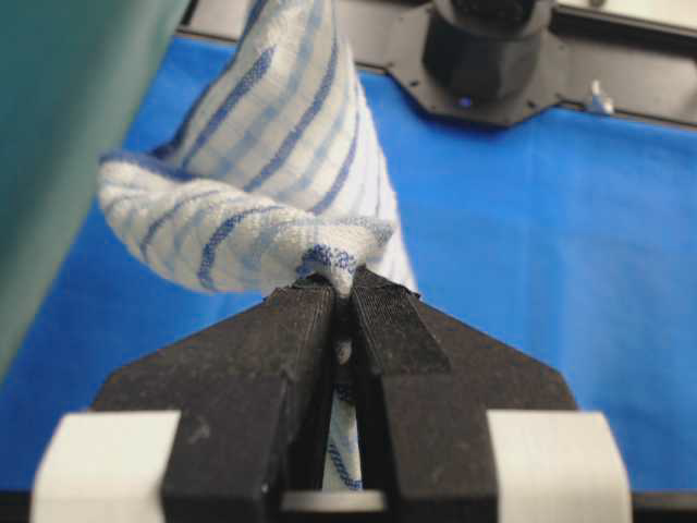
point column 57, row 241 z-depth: 637 millimeters
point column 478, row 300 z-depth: 628 millimeters
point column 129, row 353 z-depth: 579 millimeters
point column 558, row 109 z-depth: 766 millimeters
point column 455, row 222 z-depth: 681 millimeters
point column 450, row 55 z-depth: 720 millimeters
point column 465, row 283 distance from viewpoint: 638 millimeters
